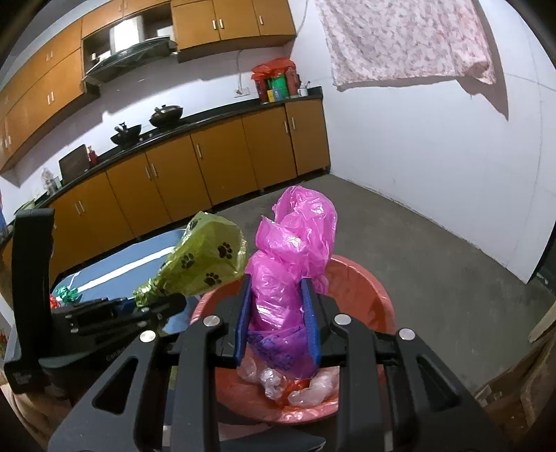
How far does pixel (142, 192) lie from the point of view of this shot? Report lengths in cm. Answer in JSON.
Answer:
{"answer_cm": 143}
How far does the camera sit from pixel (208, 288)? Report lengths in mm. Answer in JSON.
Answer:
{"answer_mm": 200}
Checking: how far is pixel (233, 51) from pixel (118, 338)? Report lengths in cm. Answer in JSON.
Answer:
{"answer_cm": 242}
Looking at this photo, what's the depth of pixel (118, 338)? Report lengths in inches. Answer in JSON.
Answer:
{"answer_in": 3}
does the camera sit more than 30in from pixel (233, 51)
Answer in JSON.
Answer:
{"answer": true}
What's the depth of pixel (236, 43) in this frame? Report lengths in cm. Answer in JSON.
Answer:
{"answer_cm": 143}
